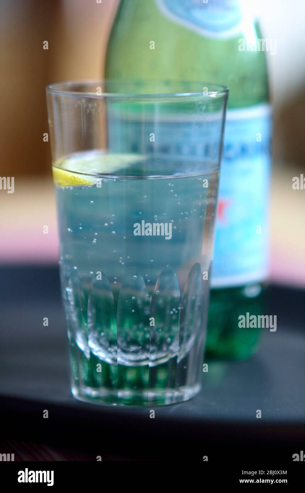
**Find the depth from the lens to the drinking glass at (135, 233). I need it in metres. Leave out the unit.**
0.376

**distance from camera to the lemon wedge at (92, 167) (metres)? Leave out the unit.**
0.389

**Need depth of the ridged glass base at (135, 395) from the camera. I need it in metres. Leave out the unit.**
0.392

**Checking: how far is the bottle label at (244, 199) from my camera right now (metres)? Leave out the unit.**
0.448

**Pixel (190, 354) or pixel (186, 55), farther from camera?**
pixel (186, 55)

